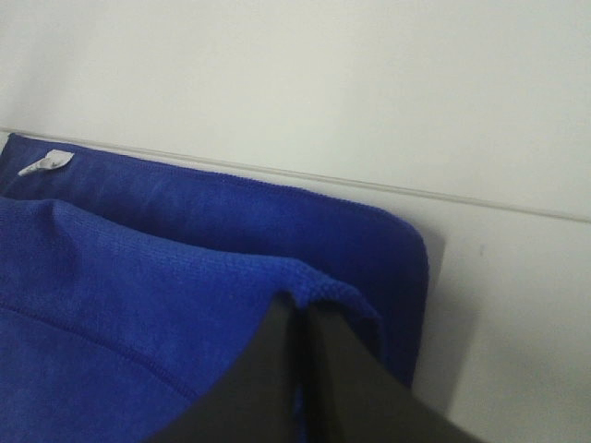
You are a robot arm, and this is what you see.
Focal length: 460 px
1. Of the spot at pixel (345, 330) and the spot at pixel (404, 231), is the latter farther from the camera?
yep
2. Estimate the camera's range to the spot at pixel (454, 154). Measure in m.
approx. 0.182 meters
3. 0.14 meters: is the spot at pixel (138, 154) farther than that from the camera?
yep
4. Distance of the spot at pixel (404, 231) relative to the spot at pixel (417, 200) (m)?
approx. 0.017 meters
